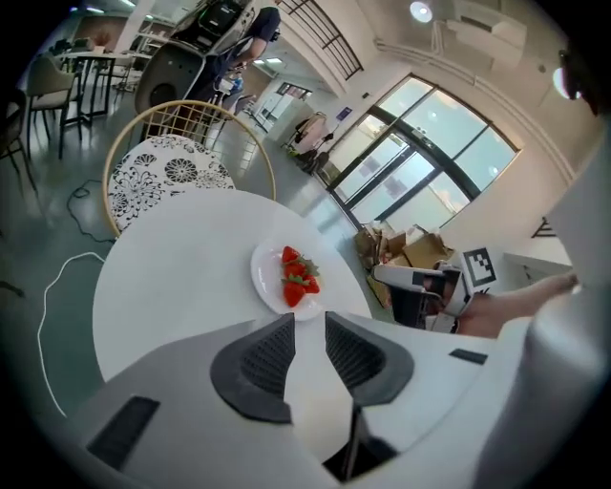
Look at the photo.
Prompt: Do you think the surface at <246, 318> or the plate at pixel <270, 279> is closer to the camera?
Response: surface at <246, 318>

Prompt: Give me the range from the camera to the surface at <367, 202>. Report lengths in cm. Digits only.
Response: 332.5

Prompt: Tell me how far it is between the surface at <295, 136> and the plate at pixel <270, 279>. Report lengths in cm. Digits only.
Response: 457.9

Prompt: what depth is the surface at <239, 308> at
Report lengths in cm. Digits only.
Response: 16.9

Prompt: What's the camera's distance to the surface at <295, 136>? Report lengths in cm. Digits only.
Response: 358.0

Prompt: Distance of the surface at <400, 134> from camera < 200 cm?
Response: no

